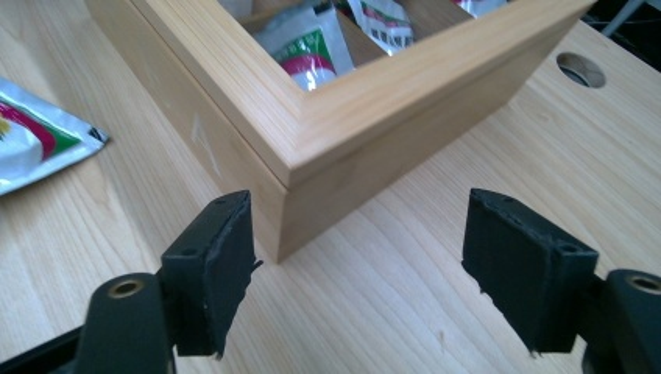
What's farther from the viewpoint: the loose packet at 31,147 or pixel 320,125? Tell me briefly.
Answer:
Looks like the loose packet at 31,147.
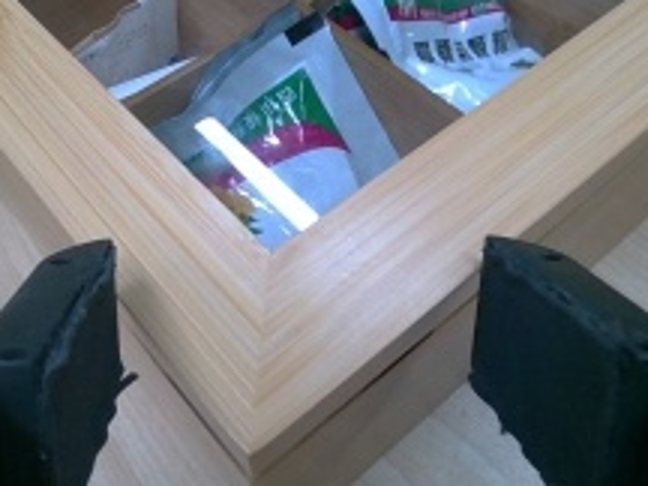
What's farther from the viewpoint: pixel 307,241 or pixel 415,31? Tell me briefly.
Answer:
Looks like pixel 415,31.
